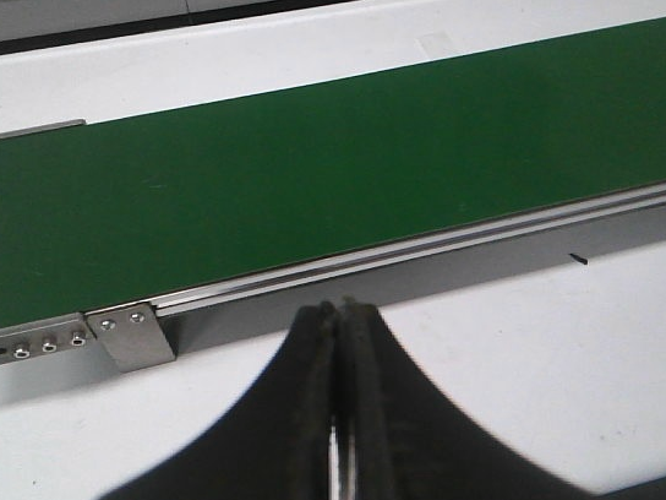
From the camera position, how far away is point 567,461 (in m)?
0.344

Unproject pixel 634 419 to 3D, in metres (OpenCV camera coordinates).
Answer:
(0.174, 0.097, 0.355)

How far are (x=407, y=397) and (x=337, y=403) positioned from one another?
0.028 metres

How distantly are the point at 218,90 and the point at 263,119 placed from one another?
0.146 m

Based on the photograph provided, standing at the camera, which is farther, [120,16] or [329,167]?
[120,16]

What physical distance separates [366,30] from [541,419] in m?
0.392

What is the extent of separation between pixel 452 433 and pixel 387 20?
569mm

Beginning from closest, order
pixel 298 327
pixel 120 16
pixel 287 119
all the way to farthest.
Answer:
pixel 298 327, pixel 287 119, pixel 120 16

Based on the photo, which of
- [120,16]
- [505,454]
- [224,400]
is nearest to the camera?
[505,454]

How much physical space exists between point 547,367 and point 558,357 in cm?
1.0

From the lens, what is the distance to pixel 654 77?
0.417 m

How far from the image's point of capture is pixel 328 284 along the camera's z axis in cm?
41.2

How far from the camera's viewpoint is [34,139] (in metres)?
0.402

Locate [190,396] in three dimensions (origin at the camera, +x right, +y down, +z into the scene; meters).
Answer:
(-0.086, 0.088, 0.371)

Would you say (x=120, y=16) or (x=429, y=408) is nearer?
(x=429, y=408)

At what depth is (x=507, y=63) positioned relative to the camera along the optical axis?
433 mm

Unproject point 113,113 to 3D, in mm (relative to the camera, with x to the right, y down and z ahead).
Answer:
(-191, -118, 517)

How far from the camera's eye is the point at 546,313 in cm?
39.5

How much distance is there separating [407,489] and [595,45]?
45.5cm

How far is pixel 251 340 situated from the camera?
1.283ft

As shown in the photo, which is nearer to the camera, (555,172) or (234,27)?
(555,172)

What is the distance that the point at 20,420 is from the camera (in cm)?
36.5

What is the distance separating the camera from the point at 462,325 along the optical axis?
39.2 cm
